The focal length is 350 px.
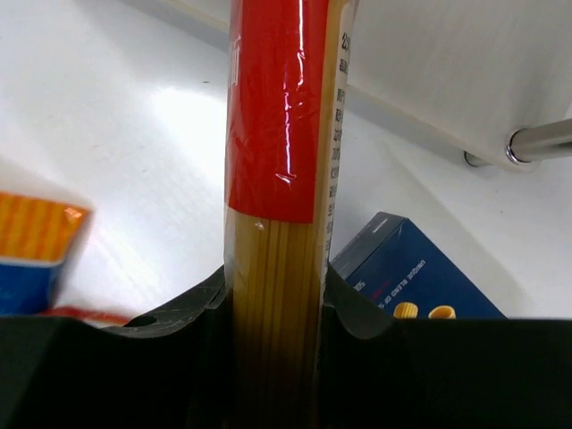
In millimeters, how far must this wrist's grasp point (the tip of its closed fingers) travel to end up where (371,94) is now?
174

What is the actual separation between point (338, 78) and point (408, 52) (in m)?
0.217

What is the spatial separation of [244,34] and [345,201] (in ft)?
0.858

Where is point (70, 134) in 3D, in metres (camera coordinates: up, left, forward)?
(0.072, 0.209, 0.325)

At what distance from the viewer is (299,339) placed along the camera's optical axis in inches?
3.53

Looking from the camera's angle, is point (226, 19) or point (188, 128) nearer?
point (226, 19)

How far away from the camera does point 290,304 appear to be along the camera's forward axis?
89 millimetres

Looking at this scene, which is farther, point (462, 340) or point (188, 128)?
point (188, 128)

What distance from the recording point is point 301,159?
85mm

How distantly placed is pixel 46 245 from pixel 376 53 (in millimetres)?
319

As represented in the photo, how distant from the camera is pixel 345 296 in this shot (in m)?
0.093

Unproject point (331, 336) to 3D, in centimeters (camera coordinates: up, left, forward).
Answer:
(-2.2, -0.6, 6.1)

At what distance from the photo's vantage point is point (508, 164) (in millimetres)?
276

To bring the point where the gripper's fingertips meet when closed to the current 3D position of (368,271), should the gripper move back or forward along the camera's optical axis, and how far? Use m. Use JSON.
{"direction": "forward", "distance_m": 0.114}

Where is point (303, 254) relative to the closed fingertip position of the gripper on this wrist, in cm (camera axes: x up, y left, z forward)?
(0.9, -0.8, -6.1)

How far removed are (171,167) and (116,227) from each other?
0.077 metres

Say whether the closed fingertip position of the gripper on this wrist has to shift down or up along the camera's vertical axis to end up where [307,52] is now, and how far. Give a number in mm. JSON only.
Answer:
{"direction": "up", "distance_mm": 57}

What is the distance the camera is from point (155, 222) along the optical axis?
1.091 ft

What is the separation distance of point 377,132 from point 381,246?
12.5 centimetres

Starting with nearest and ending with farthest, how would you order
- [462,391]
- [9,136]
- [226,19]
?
[462,391], [226,19], [9,136]

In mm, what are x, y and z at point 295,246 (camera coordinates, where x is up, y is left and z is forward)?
(-8, 0, 87)

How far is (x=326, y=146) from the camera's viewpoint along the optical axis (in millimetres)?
86

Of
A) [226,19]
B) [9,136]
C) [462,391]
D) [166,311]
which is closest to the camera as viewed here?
[462,391]

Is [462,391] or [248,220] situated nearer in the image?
[462,391]

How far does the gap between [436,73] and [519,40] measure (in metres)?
0.071

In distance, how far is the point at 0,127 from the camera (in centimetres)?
32.2

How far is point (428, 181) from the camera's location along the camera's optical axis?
0.341 m
